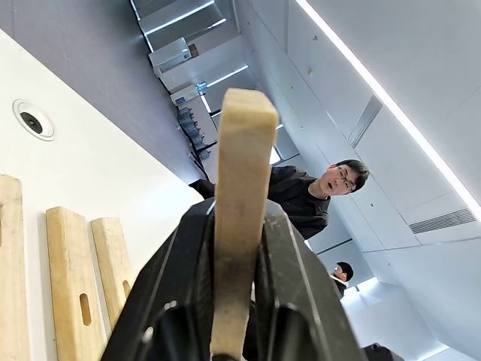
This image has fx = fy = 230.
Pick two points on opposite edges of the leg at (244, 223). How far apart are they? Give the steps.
Actual size ≈ 1.4 cm
Edges: (215, 220), (262, 226)
Apparent size = √((262 − 215)² + (226 − 220)²) = 47 px
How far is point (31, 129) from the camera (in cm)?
28.1
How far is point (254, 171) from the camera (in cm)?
6.0
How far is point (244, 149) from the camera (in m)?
0.058
